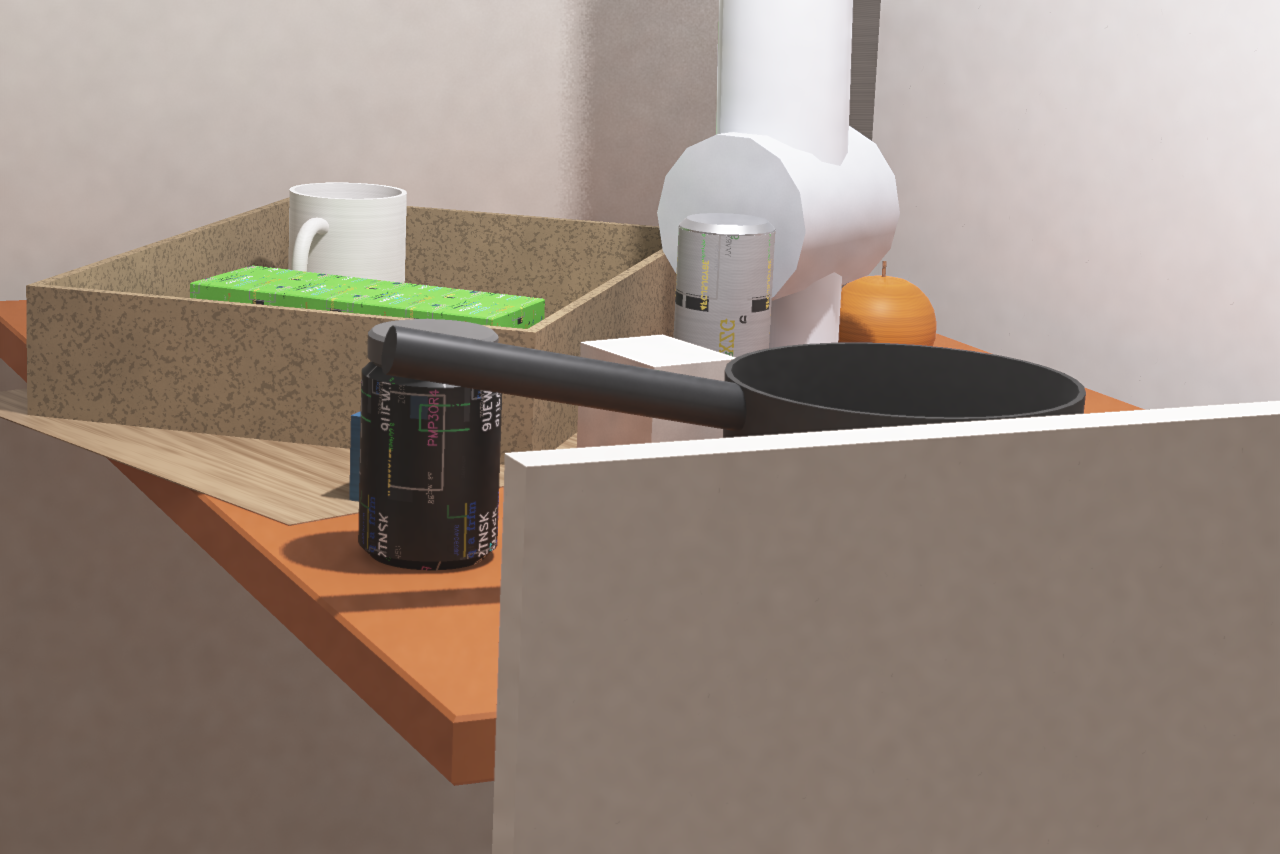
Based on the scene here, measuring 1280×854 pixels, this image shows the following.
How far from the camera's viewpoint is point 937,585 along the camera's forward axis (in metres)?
1.01

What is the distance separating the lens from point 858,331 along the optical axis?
1.67 m

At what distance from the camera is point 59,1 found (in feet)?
6.08

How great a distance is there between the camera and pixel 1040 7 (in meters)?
1.90

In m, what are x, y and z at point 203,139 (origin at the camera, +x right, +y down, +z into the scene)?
(-0.318, -0.210, 1.921)

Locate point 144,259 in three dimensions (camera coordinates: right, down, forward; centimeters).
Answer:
(-30.5, -10.3, 162.1)

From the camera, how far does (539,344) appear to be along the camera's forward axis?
1426 millimetres

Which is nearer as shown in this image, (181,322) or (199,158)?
(181,322)

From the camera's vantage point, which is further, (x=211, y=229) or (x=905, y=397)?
(x=211, y=229)

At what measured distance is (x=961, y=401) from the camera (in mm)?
1322

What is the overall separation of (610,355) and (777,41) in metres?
0.24

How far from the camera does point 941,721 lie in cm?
102.9

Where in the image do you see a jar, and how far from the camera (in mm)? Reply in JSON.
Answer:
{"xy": [427, 462], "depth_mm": 1217}

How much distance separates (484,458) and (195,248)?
52.6 centimetres

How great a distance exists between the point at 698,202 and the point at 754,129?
5.2 centimetres

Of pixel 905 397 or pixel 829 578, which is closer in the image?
pixel 829 578

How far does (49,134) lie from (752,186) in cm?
62.5

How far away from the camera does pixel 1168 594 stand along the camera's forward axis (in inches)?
41.85
